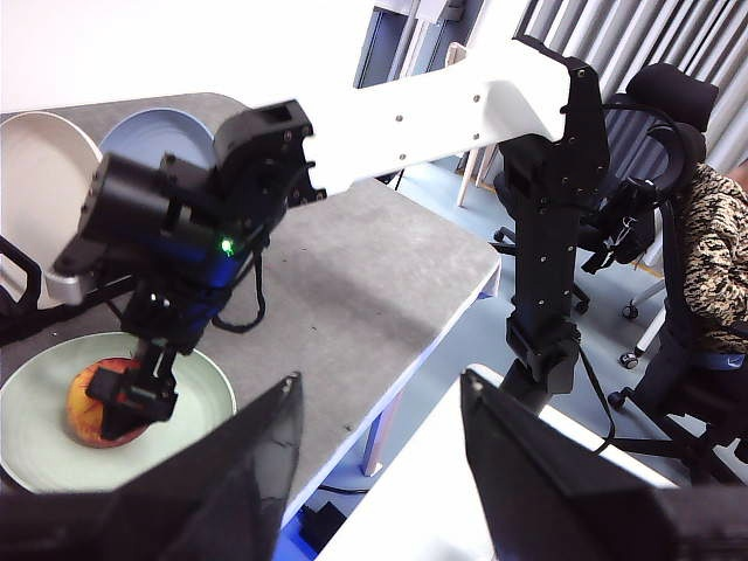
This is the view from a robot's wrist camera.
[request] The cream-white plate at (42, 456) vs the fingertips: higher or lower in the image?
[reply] lower
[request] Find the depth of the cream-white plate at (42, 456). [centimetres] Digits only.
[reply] 45.0
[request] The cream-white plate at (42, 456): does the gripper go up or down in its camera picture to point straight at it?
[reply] down
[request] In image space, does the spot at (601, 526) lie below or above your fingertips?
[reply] below
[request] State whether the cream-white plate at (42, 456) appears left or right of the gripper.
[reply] left
